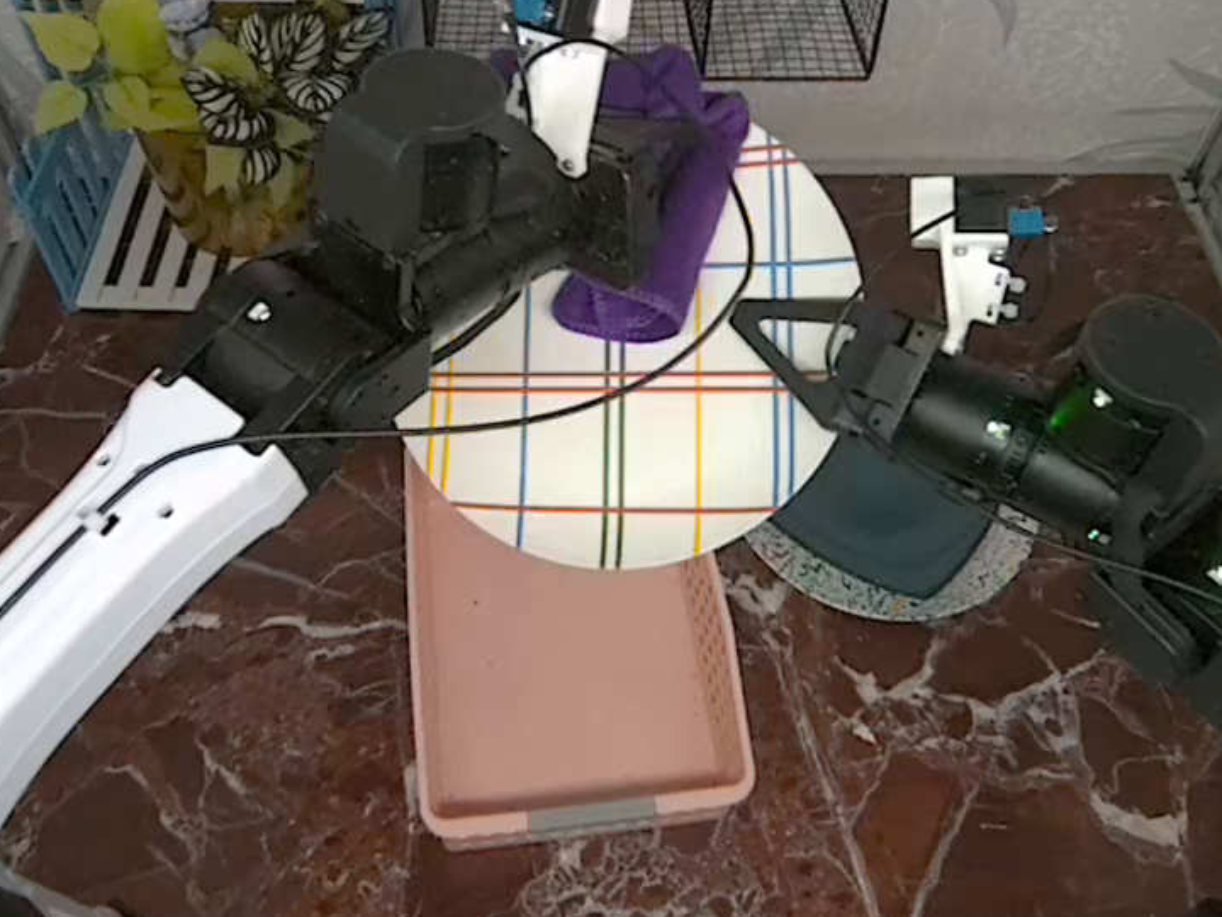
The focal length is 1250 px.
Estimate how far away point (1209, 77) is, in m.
1.187
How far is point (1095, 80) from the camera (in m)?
1.207
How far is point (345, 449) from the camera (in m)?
0.485
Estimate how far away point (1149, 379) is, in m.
0.502
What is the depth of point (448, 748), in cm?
86.6
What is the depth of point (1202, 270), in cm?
116.5
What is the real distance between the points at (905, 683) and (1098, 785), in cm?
14.1
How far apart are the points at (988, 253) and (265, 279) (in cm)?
34.9
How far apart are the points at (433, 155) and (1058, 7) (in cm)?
85.5
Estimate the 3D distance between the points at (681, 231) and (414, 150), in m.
0.216
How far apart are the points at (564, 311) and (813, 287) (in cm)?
12.9
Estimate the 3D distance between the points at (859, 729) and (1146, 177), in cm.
67.4
